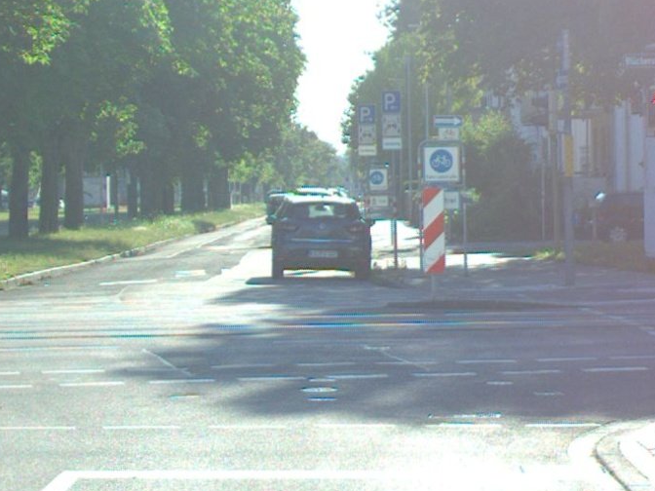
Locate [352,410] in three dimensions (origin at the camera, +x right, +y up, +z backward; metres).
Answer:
(0.17, -1.13, -22.92)

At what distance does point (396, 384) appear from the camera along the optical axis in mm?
25291

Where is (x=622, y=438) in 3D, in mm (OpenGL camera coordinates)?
(1823, -1191, -20623)

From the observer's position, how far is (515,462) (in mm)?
18953

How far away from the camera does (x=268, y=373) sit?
2652 cm

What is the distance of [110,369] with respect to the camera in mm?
27020

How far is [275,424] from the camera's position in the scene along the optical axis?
71.4 feet

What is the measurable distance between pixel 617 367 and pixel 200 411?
5.06m

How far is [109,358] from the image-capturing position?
28212mm

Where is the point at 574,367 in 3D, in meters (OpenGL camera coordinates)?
(1.99, -0.98, -26.89)

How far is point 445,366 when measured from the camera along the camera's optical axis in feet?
89.5

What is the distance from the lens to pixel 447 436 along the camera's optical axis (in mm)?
20894

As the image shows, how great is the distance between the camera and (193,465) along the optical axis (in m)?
18.6
